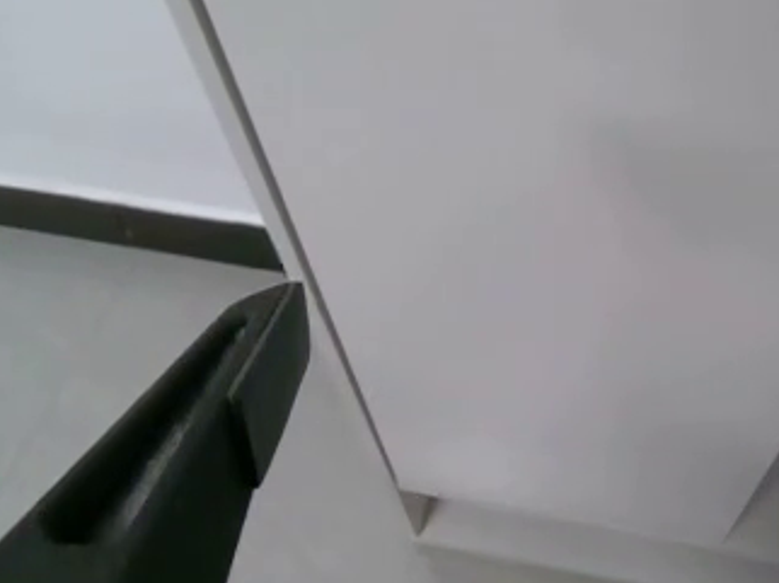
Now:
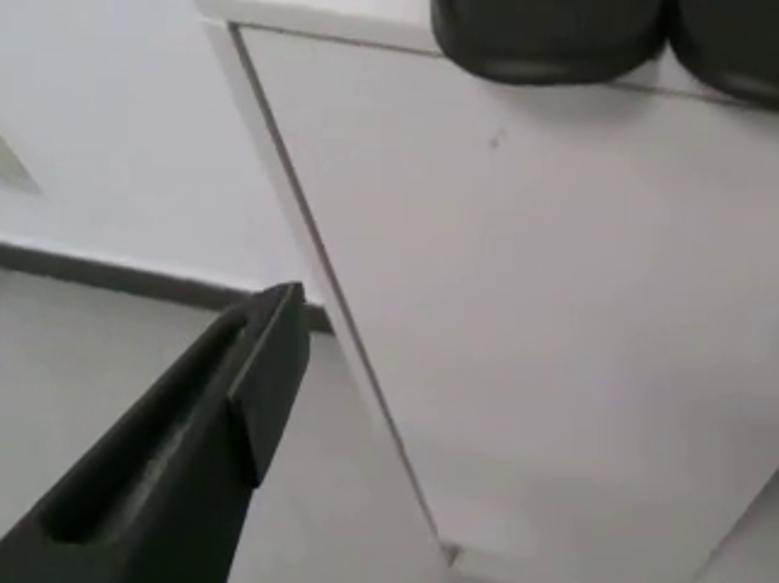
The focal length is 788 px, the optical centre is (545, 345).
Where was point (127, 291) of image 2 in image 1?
[30, 229]
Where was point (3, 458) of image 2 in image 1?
out of view
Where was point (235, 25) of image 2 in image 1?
out of view
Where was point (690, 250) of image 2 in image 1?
out of view
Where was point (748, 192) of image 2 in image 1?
out of view
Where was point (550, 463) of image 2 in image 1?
[530, 264]
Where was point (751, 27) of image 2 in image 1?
out of view
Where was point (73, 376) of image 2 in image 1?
out of view
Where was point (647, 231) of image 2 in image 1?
out of view
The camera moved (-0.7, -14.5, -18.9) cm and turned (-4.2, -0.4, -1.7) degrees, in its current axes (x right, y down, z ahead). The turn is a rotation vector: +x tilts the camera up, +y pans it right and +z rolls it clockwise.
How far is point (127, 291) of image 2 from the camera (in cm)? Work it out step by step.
In image 1: (30, 229)
Lens distortion: small
With the camera's turn undone = (30, 229) rotated by (4.2, 0.4, 1.7) degrees = (35, 155)
Shift in y = 155 − 291 = -136 px
Pixels from centre = 155 − 345 = -190 px
Depth = (focal length × move down − pixels from centre × move ahead) ÷ shift = (788 × (-14.5) − (-190) × (-18.9)) ÷ (-136) = (-11426 − 3591) ÷ (-136) = -15017 ÷ (-136) = 110.4 cm
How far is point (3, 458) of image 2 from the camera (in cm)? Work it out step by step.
In image 1: out of view, so can't triangulate
Estimated depth ≈ 102.8 cm
